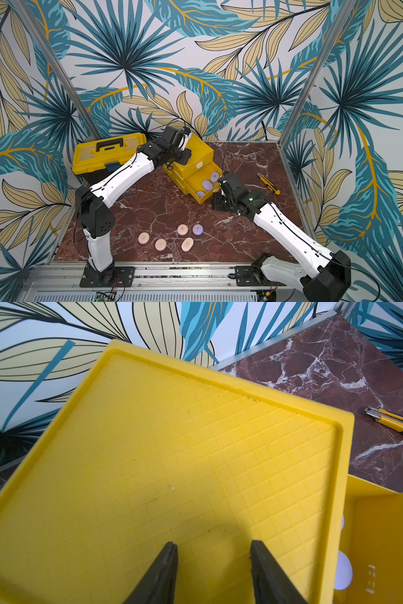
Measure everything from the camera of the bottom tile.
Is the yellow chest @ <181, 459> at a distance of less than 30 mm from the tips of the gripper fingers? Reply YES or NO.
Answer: NO
